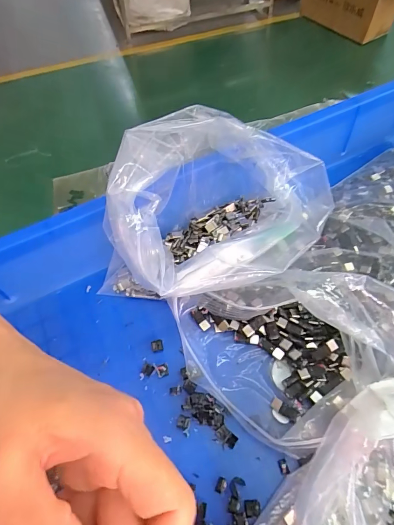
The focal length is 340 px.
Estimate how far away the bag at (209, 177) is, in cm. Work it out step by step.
Edges: (106, 201), (333, 201)
Real size ≈ 17.9 cm
Apparent size = 333 - 106 = 227 px
Depth = focal length · real size / apparent size = 340 · 17.9 / 227 = 26.8 cm
